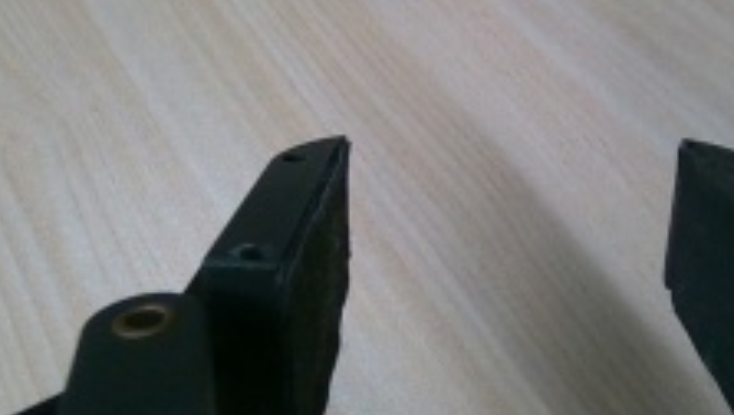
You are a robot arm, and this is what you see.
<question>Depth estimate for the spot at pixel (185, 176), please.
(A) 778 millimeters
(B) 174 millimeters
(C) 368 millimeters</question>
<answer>(B)</answer>
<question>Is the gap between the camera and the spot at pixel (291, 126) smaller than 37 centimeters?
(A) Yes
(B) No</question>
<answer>(A)</answer>
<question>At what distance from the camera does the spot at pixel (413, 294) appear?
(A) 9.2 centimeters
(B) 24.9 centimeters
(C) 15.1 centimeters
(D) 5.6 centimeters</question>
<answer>(C)</answer>
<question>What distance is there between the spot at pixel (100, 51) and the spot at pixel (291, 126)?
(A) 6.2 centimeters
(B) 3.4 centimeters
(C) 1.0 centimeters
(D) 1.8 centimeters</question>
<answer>(A)</answer>
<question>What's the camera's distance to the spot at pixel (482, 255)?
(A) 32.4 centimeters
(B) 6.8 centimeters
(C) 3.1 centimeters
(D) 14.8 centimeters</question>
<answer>(D)</answer>
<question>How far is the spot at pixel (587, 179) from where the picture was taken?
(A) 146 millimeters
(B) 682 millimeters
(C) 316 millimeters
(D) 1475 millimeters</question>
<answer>(A)</answer>
